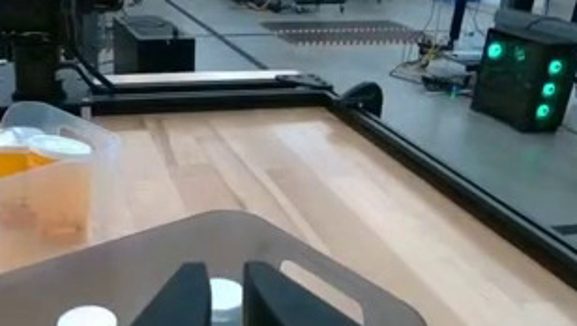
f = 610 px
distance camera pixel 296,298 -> The estimated depth of pixel 296,298 from the camera is 3.5 inches.
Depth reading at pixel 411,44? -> In camera coordinates, pixel 411,44 has a depth of 163.7 inches.
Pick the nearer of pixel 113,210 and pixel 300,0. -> Between pixel 113,210 and pixel 300,0, the one more in the foreground is pixel 113,210.
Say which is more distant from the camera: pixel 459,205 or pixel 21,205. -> Of the pair pixel 459,205 and pixel 21,205, the one farther out is pixel 459,205.
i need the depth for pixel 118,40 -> From the viewpoint of this photo, pixel 118,40 is 102.1 inches away.
